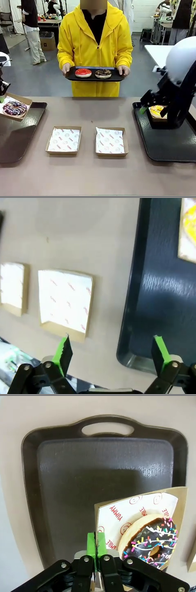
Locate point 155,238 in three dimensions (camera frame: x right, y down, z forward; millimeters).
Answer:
(106, -108, 249)

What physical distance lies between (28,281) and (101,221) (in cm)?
24.9

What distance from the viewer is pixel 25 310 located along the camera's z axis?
1.282ft

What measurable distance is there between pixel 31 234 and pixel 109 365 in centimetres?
39.9

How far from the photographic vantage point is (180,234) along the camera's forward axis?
0.669 ft

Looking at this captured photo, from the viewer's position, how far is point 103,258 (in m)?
0.296

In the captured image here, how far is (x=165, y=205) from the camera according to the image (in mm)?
232

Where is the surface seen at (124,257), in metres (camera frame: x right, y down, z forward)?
(0.052, -0.076, 0.280)

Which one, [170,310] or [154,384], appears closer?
[154,384]

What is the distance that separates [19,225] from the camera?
38.3cm

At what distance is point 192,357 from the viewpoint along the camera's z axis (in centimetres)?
24.6

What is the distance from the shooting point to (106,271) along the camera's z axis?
0.974ft

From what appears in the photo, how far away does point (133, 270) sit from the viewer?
0.249m

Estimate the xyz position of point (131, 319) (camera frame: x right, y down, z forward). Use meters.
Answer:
(0.065, 0.046, 0.281)

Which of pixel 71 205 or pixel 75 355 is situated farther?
pixel 75 355

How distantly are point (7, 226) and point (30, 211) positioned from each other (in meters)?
0.121

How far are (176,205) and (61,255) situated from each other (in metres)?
0.273

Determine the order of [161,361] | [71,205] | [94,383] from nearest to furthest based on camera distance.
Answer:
[161,361]
[71,205]
[94,383]

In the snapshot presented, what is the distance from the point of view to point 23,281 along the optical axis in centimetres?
36.4

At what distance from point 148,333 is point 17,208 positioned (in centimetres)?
53.6

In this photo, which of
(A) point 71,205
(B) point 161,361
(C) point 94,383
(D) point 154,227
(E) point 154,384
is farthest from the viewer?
(C) point 94,383

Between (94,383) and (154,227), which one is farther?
(94,383)

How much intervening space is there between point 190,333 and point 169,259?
0.490ft
